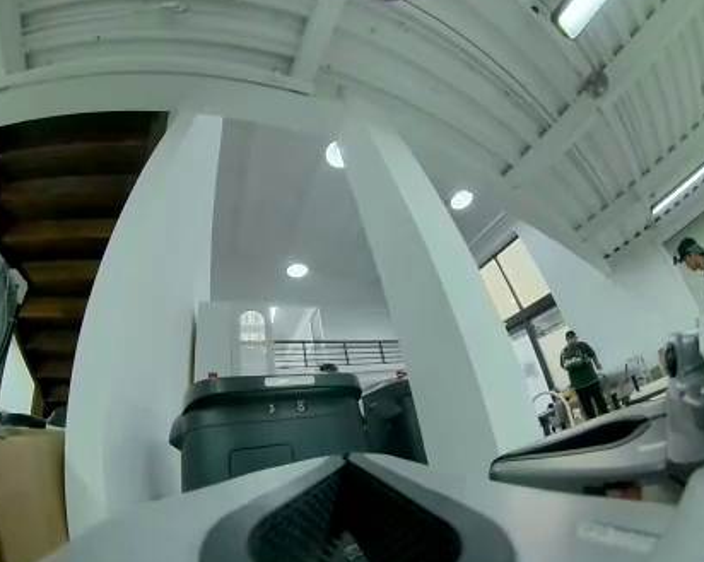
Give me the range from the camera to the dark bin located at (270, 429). Its depth is about 54.9 centimeters.
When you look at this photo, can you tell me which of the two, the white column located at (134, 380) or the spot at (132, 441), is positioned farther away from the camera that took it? Probably the white column located at (134, 380).
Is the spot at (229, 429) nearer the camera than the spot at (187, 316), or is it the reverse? The nearer one is the spot at (229, 429).
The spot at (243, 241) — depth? Roughly 521.3 centimeters from the viewpoint.
